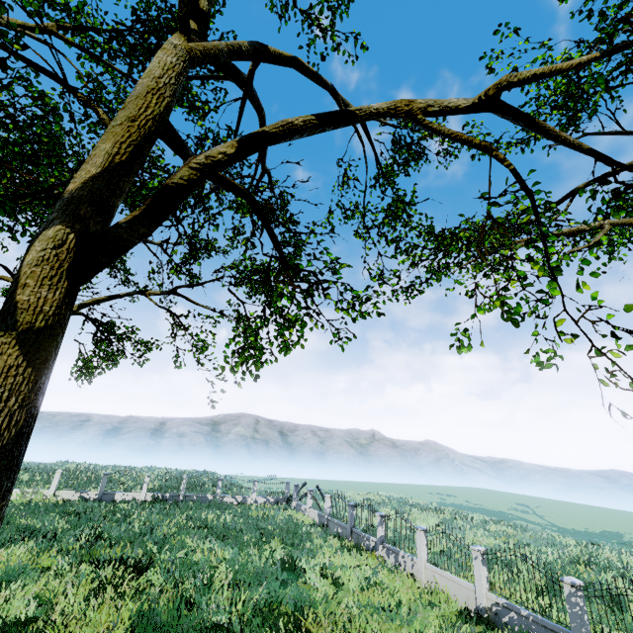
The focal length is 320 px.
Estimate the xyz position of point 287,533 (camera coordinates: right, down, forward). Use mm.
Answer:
(-1897, 14115, 20578)

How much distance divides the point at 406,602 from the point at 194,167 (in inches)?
601

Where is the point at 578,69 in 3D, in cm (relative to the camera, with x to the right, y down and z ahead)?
(497, -469, 602)

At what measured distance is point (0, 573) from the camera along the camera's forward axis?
11508mm

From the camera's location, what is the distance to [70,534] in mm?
16656

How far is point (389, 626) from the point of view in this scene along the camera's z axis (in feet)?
32.6

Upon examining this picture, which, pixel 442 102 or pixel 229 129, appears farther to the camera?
pixel 229 129

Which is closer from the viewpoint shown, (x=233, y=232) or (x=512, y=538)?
(x=233, y=232)

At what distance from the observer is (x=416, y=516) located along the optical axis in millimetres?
28484

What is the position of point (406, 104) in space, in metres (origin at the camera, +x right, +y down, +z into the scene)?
(1.74, -4.07, 6.07)

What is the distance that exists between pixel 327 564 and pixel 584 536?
95.7ft

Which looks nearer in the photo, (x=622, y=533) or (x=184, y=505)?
(x=184, y=505)

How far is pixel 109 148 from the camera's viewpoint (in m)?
5.07

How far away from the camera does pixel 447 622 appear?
9.98 m

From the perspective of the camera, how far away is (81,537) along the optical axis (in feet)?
54.8

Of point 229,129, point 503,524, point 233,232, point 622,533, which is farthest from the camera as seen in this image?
point 622,533

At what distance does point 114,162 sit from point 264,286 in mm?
5180

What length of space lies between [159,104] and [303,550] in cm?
2047

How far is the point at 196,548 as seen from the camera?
1627cm

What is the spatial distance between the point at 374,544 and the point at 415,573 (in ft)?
11.1

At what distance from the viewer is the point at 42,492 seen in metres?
22.5

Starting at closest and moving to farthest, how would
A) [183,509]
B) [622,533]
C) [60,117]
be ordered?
[60,117]
[183,509]
[622,533]

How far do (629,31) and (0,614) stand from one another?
22.1 m
